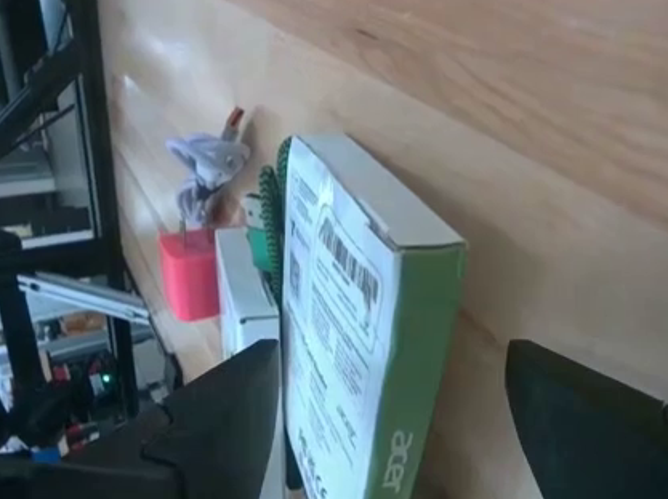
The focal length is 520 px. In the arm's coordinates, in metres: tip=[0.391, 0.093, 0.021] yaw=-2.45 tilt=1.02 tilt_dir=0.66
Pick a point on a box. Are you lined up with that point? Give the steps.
Box: at (372, 248)
Going straight down, the gripper lands at: (394, 357)
Error right in the picture ≈ -0.007 m
Error up in the picture ≈ 0.023 m
Picture right, in the arm's axes = (cos(yaw), sin(yaw)) = (cos(-2.45), sin(-2.45)) = (-0.770, -0.638)
Picture up, in the arm's axes = (-sin(yaw), cos(yaw)) = (0.638, -0.770)
Move = error right × picture right + error up × picture up = -0.007 × (-0.770, -0.638) + 0.023 × (0.638, -0.770) = (0.020, -0.013) m
Target = tip + move = (0.391, 0.093) + (0.020, -0.013) = (0.411, 0.080) m
Length of the move = √(0.020² + (-0.013)²) = 0.024 m
Lined up (within 0.02 m)? 0.024 ≥ 0.02, so no
